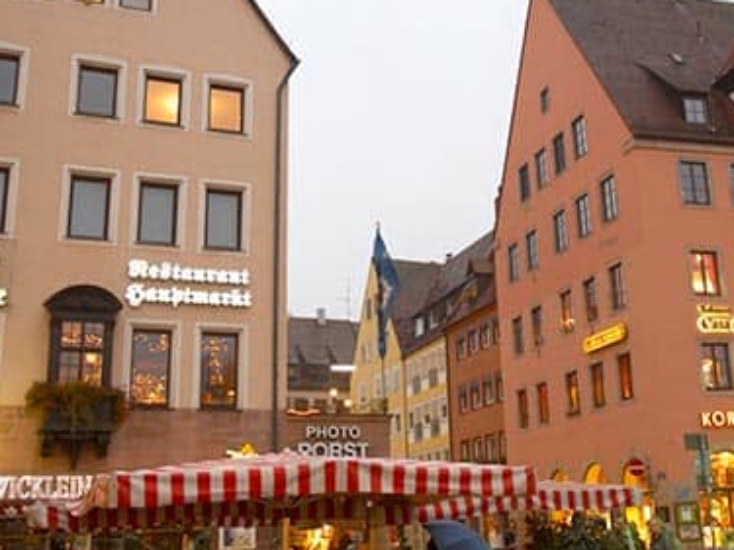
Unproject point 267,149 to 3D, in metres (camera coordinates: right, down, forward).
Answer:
(-2.86, -3.63, 28.64)

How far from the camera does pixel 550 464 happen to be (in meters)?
42.1

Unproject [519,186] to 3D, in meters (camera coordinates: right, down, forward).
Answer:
(7.24, -4.17, 46.42)

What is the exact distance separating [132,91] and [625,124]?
58.5 feet

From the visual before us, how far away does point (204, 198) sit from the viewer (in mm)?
27609

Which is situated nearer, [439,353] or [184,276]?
[184,276]

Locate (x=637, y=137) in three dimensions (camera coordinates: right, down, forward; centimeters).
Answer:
(975, -493, 3497)

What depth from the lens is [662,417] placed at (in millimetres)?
33014

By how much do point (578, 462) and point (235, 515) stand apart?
27348 millimetres

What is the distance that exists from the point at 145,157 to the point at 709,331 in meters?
19.7

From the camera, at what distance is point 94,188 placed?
1056 inches

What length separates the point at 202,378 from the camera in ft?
87.2

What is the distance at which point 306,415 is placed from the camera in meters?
28.9

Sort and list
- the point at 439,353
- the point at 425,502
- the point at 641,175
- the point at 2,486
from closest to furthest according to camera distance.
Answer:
the point at 425,502, the point at 2,486, the point at 641,175, the point at 439,353

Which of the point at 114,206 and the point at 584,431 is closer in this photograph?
the point at 114,206

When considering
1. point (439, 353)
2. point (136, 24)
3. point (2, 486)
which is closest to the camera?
point (2, 486)

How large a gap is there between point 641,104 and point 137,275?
20.4 metres

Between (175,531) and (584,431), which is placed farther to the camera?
(584,431)

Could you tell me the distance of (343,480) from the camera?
10366 mm

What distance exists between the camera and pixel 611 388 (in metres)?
36.8

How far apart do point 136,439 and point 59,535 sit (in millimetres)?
2751

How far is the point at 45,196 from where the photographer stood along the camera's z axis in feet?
85.8

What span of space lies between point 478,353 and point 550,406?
1242 cm
